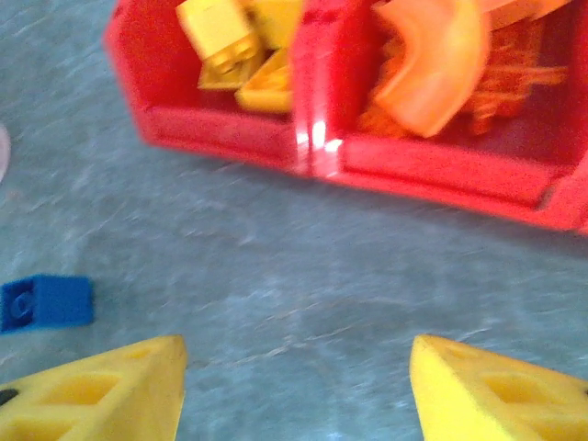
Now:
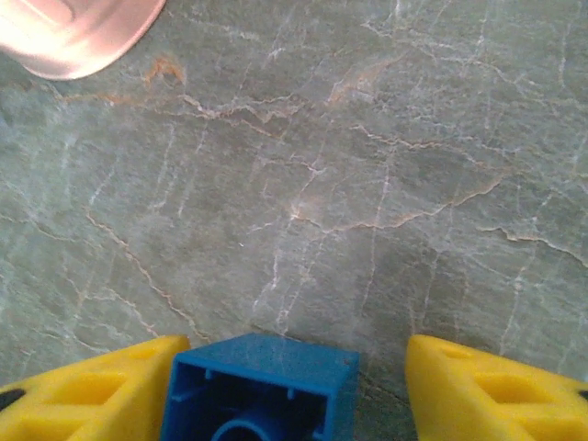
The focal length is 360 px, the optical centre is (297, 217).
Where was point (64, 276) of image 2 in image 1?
out of view
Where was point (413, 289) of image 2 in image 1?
[107, 249]
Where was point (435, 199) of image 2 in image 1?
[110, 214]
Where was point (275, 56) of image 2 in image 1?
[53, 176]
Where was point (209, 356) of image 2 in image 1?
[12, 282]
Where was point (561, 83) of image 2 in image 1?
[141, 159]
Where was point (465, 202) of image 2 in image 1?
[118, 211]
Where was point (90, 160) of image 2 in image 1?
out of view
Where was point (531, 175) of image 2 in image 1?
[135, 194]
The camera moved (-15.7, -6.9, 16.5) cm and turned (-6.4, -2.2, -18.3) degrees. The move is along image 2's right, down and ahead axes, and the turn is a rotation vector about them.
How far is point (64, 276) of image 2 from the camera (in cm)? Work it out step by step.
Same point in image 1: out of view, so can't triangulate
Depth: about 13.2 cm
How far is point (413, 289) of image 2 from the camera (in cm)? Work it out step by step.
Same point in image 1: (107, 249)
Lens distortion: small
Corrected for the turn = (107, 249) rotated by (6.4, 2.2, 18.3) degrees = (129, 151)
Shift in x = 129 - 413 = -284 px
Pixels from centre = 129 - 297 = -168 px
Depth = (focal length * move right - pixels from centre * move ahead) / shift = (360 * (-15.7) - (-168) * 16.5) / (-284) = (-5652 - (-2772)) / (-284) = -2880 / (-284) = 10.1 cm
